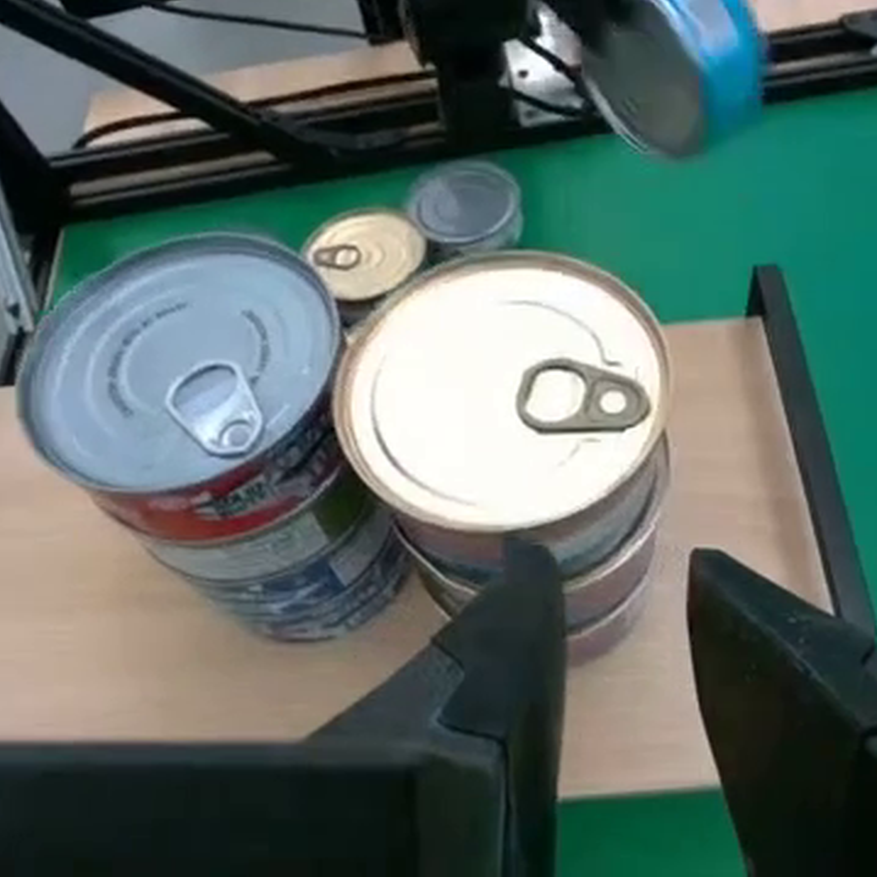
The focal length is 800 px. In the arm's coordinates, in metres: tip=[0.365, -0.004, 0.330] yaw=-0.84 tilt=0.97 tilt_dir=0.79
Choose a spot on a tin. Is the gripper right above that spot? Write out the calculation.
Tin: at (181, 360)
Where the gripper would land: (634, 873)
Error right in the image ≈ -0.116 m
Error up in the image ≈ 0.093 m
Image right, in the arm's axes = (cos(yaw), sin(yaw)) = (cos(-0.84), sin(-0.84)) = (0.667, -0.745)
Image up, in the arm's axes = (-sin(yaw), cos(yaw)) = (0.745, 0.667)
Move = error right × image right + error up × image up = -0.116 × (0.667, -0.745) + 0.093 × (0.745, 0.667) = (-0.008, 0.148) m
Target = tip + move = (0.365, -0.004) + (-0.008, 0.148) = (0.357, 0.144) m
Distance to move = √((-0.008)² + 0.148²) = 0.148 m
Lined up (within 0.02 m)? 0.148 ≥ 0.02, so no
